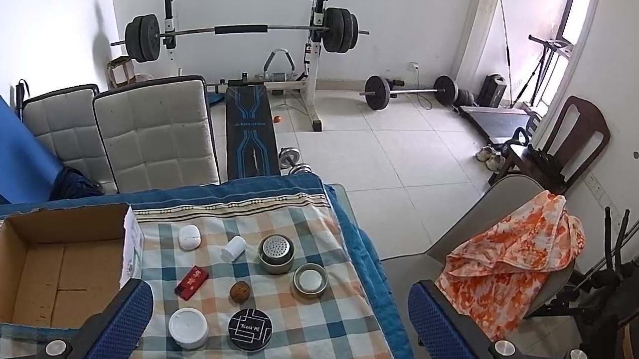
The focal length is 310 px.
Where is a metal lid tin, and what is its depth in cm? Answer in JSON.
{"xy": [310, 280], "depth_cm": 55.9}
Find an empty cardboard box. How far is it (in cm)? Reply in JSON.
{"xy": [53, 279], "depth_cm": 51.4}
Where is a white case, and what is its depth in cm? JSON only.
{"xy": [189, 238], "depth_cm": 60.9}
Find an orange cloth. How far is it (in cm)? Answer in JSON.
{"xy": [512, 259], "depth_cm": 63.4}
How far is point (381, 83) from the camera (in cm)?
220.8
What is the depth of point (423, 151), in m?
2.071
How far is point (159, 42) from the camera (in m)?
1.736
